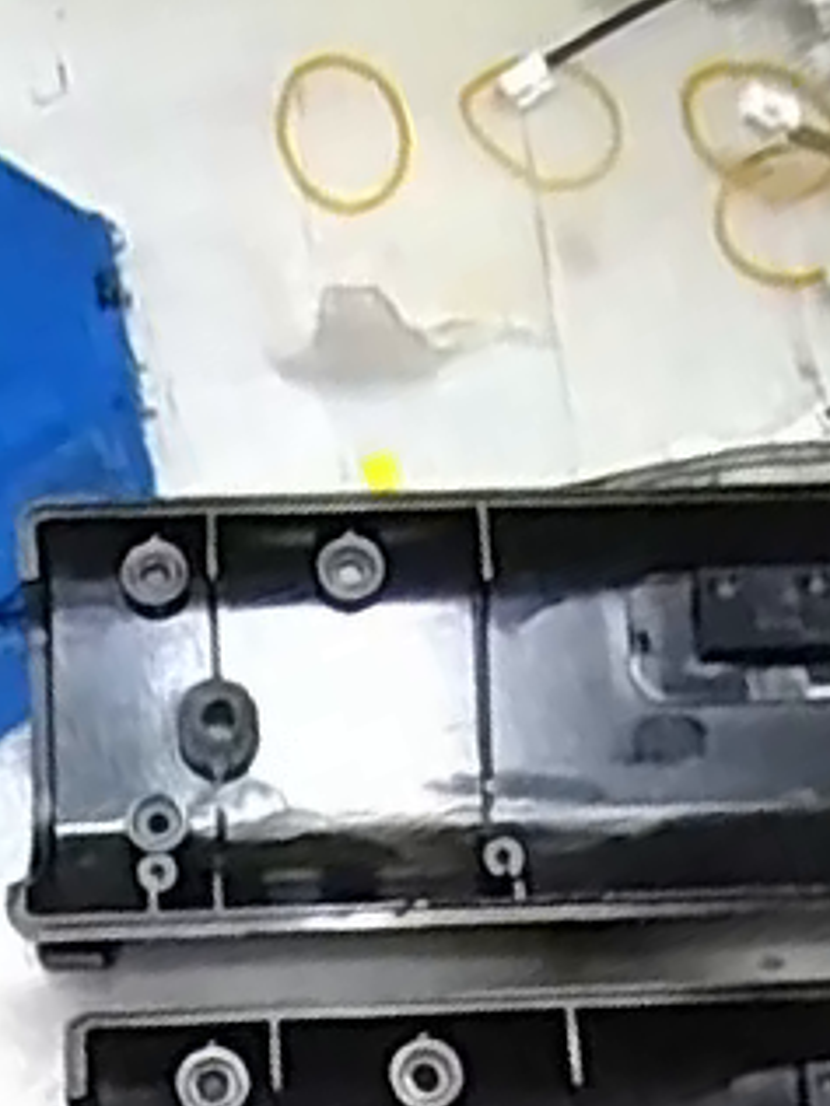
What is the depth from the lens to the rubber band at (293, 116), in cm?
35.5
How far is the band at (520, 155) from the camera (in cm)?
35.6
